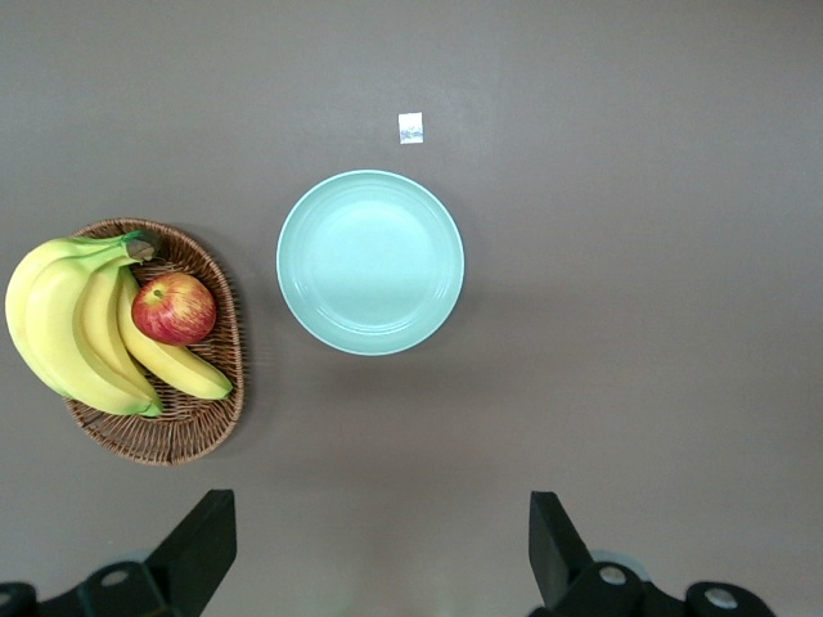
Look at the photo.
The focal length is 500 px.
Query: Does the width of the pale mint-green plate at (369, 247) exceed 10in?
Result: No.
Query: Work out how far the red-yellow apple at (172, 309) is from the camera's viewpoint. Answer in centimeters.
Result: Approximately 48cm.
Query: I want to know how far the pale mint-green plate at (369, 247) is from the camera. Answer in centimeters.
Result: Approximately 54cm.
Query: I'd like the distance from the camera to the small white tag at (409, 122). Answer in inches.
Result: Approximately 20in.
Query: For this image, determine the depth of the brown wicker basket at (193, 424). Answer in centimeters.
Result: Approximately 58cm.
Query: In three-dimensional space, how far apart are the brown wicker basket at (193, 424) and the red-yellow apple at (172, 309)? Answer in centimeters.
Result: Approximately 17cm.
